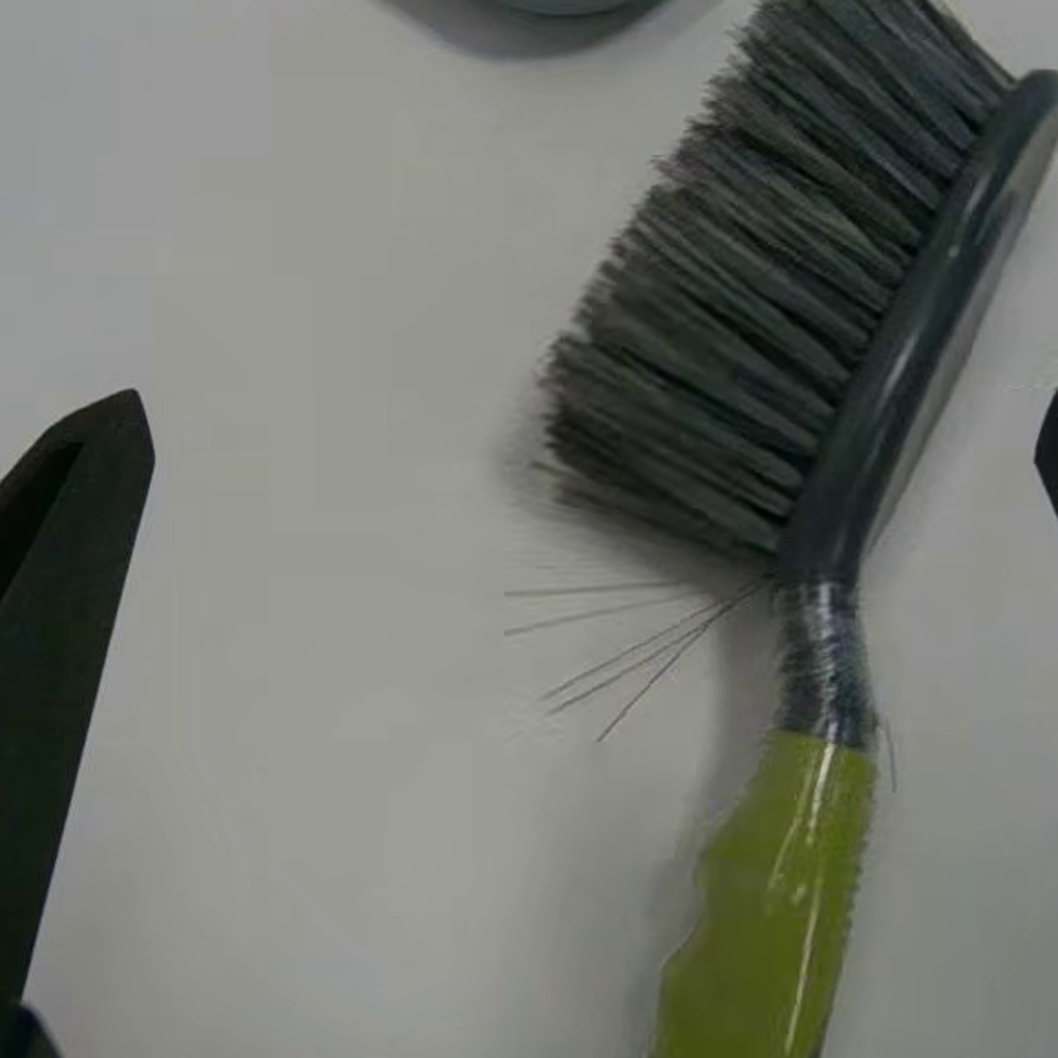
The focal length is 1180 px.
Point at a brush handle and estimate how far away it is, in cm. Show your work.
Position in the image: (751, 969)
Opposite edges: (716, 833), (858, 874)
Apparent size = √((858 - 716)² + (874 - 833)²) = 148 px
Real size ≈ 2.5 cm
Distance = focal length × real size / apparent size = 1180 × 2.5 / 148 = 19.9 cm
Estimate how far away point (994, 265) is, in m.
0.247
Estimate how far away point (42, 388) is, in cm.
33.2
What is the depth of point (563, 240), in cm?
30.9
